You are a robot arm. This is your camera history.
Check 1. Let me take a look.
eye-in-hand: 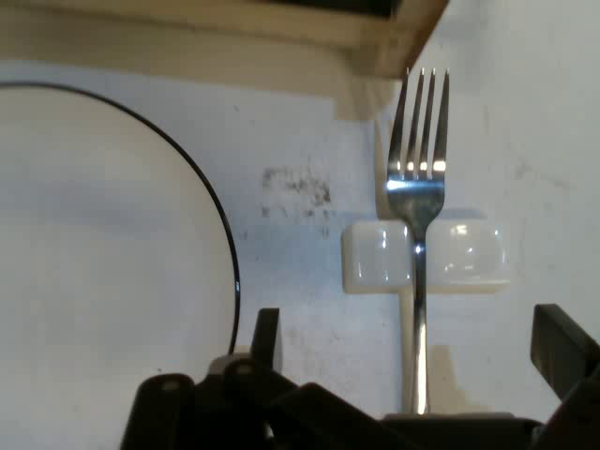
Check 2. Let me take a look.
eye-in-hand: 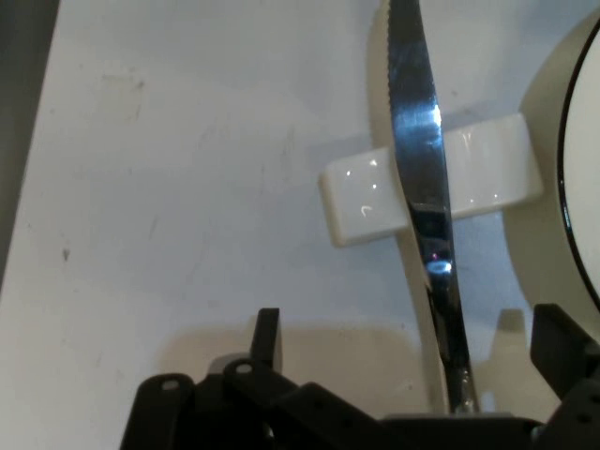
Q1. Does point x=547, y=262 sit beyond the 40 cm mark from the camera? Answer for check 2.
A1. nope

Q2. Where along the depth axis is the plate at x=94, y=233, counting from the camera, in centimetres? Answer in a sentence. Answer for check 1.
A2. The distance between the lens and the plate at x=94, y=233 is 26.1 cm.

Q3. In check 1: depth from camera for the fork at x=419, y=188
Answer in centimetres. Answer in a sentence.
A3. The depth of the fork at x=419, y=188 is 26.3 cm.

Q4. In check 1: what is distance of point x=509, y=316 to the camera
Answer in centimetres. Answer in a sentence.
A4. The camera sees point x=509, y=316 at a depth of 26.6 cm.

